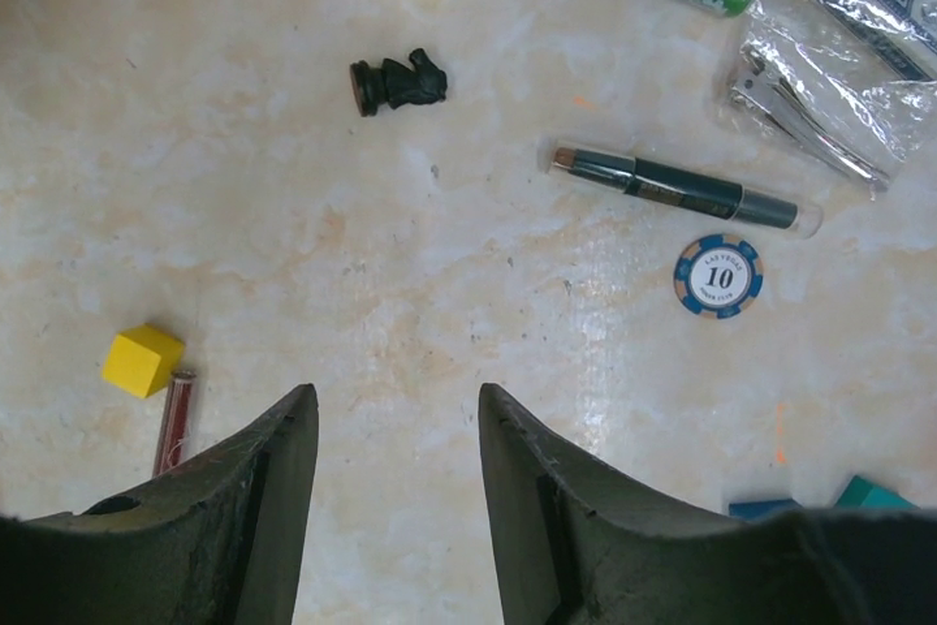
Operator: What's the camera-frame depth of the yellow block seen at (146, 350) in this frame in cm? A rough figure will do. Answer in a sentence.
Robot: It's 27 cm away.
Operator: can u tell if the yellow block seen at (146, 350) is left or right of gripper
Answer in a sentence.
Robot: I'm going with left.
